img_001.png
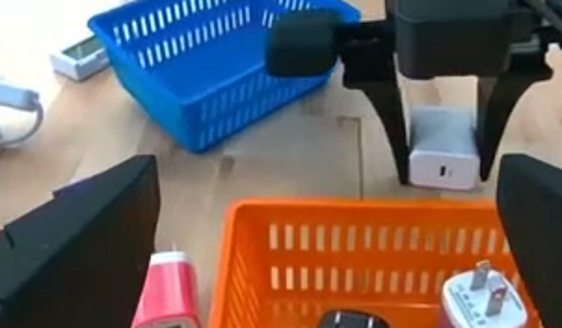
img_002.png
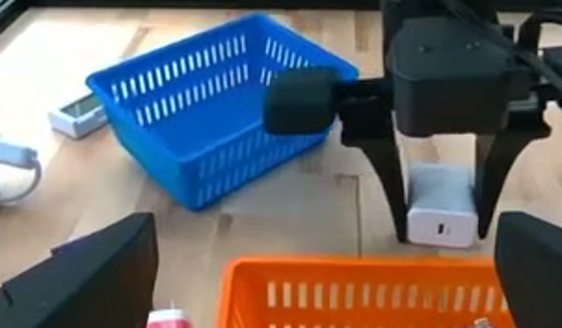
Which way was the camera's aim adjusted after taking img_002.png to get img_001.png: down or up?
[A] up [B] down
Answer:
[B]
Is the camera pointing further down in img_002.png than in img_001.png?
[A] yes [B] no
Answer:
[B]
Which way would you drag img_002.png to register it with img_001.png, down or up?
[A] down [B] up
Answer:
[B]
